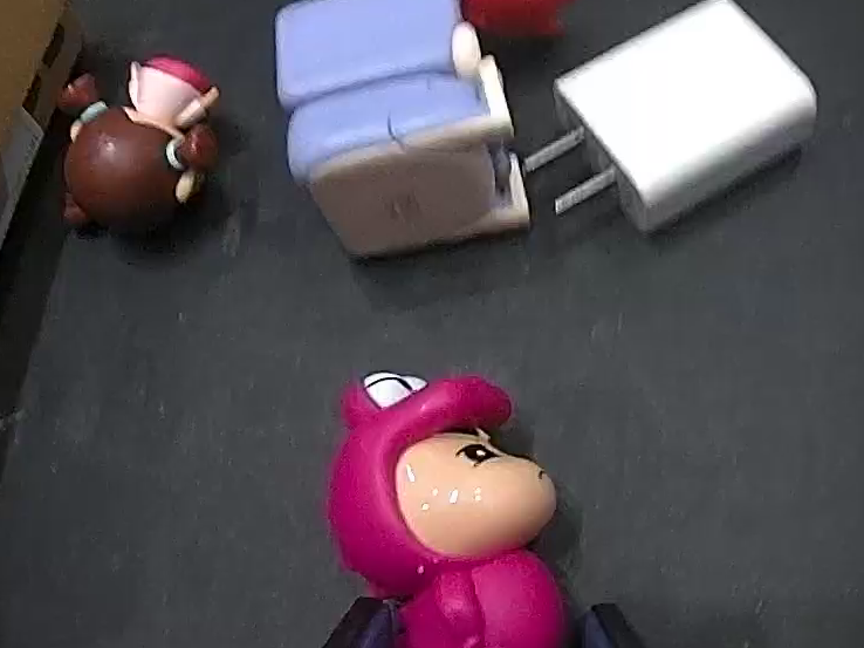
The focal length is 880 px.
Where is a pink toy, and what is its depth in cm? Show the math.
Position in the image: (433, 513)
Endpoints: (346, 565), (533, 538)
Apparent size = sqrt((533 - 346)**2 + (565 - 538)**2) = 189 px
Real size ~ 3.0 cm
Distance from the camera = focal length * real size / apparent size = 880 * 3.0 / 189 = 14.0 cm
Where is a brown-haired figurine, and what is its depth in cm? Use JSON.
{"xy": [141, 158], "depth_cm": 18.9}
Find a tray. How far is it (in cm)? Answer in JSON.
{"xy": [752, 396], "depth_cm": 17.8}
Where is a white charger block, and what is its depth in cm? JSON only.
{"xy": [699, 100], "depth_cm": 17.7}
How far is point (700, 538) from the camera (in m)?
0.172
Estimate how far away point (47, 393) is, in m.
0.203
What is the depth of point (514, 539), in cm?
13.5
